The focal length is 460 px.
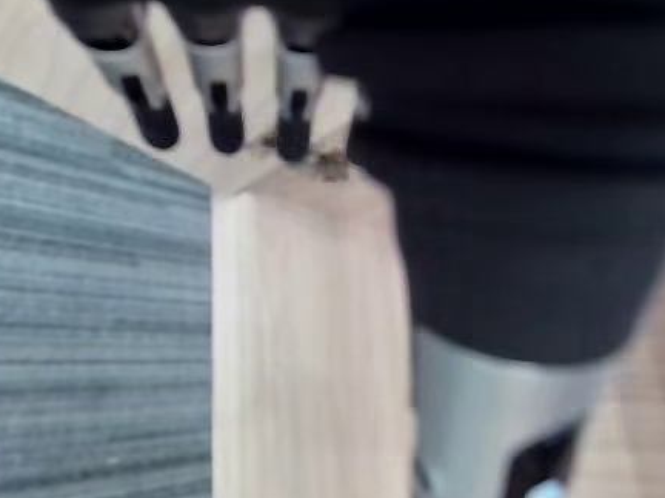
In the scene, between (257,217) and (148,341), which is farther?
(257,217)

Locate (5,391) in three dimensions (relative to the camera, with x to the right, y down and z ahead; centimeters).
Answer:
(-26.7, 11.6, 35.8)

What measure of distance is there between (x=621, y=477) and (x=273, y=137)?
0.51 m

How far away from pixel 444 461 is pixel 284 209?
0.48m

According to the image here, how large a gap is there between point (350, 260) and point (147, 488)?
329 millimetres

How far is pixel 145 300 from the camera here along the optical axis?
461 mm

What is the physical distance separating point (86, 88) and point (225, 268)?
0.733ft

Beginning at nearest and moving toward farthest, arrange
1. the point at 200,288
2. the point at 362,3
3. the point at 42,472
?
1. the point at 362,3
2. the point at 42,472
3. the point at 200,288

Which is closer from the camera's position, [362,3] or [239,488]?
[362,3]

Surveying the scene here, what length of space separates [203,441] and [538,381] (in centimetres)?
48.0

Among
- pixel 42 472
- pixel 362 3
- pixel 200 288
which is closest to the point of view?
pixel 362 3

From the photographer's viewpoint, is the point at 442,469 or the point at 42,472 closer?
the point at 442,469

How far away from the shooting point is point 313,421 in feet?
1.61

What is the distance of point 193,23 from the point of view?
0.11 meters

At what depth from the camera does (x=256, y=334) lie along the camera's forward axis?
46.6 centimetres

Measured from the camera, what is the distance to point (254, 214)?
0.50m

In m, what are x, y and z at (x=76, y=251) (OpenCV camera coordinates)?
(-0.244, 0.002, 0.423)

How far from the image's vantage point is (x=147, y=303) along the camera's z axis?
46.2cm

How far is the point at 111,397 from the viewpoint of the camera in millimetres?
416

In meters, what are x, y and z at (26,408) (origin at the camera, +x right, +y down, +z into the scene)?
(-0.254, 0.132, 0.366)

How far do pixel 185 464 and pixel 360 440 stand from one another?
192 millimetres

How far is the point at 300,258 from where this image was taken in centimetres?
53.1

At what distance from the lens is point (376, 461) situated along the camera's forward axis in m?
0.54
